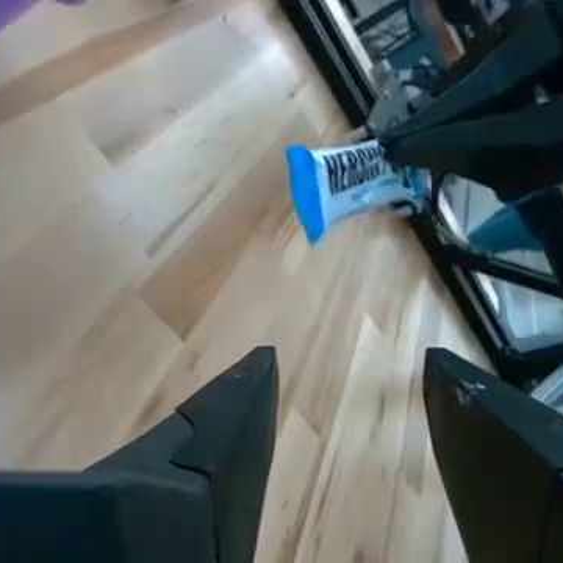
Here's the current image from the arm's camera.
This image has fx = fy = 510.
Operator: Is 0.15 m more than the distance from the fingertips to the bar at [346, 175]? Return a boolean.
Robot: True
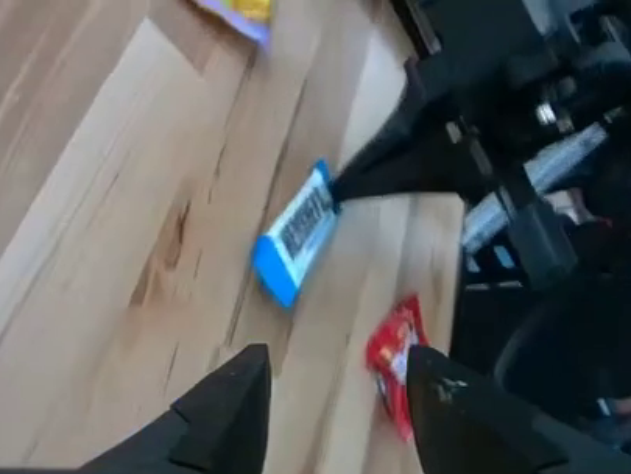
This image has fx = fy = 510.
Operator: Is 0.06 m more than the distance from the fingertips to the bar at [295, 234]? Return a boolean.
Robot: False
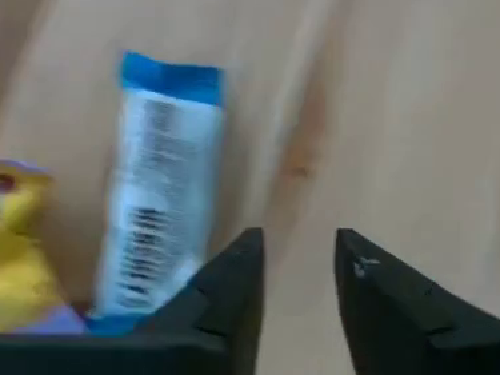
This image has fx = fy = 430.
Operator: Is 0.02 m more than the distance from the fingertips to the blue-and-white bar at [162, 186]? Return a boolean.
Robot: False
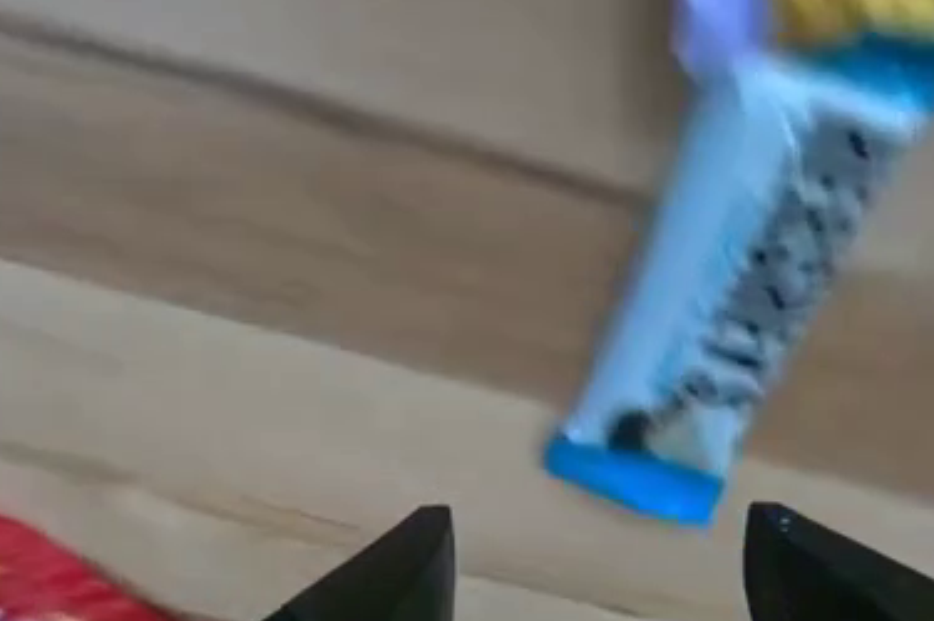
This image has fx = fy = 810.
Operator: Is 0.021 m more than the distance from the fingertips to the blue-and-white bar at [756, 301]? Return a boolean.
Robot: False
